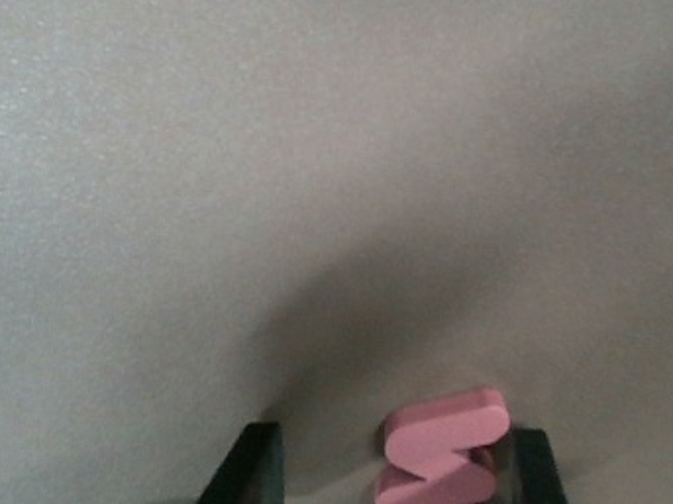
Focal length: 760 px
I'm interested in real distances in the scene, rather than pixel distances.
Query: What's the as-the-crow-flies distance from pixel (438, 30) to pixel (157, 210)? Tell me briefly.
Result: The straight-line distance between pixel (438, 30) and pixel (157, 210) is 6.2 cm.
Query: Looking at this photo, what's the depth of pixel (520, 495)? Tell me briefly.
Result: Pixel (520, 495) is at a depth of 13.9 cm.
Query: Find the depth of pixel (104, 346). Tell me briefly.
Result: The depth of pixel (104, 346) is 15.8 cm.
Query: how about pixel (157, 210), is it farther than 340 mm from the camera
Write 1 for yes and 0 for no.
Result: 0
